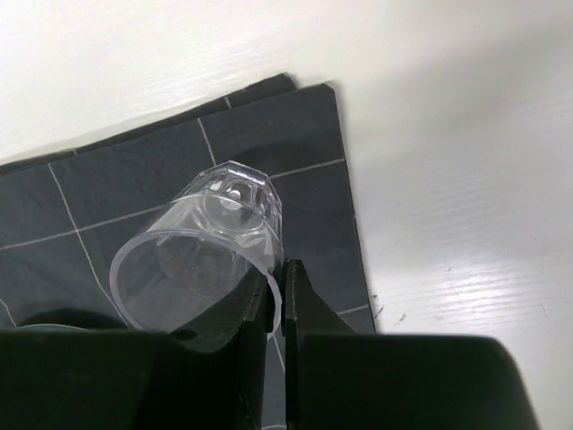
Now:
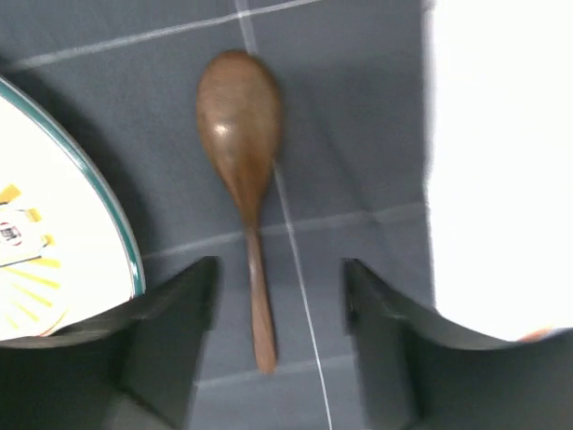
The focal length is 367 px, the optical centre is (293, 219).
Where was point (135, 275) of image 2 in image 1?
out of view
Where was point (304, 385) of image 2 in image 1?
out of view
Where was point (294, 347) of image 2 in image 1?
out of view
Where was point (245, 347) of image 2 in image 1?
out of view
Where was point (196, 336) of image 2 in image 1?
on the gripper
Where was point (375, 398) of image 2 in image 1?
on the gripper
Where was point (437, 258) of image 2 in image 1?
out of view
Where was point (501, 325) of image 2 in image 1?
out of view
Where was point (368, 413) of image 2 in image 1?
on the gripper
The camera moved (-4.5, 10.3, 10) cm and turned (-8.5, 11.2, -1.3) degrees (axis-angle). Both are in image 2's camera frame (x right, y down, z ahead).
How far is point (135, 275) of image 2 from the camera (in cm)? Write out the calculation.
In image 1: out of view, so can't triangulate
Depth ≈ 15.9 cm
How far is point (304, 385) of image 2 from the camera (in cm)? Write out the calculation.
In image 1: out of view, so can't triangulate
Depth ≈ 21.2 cm
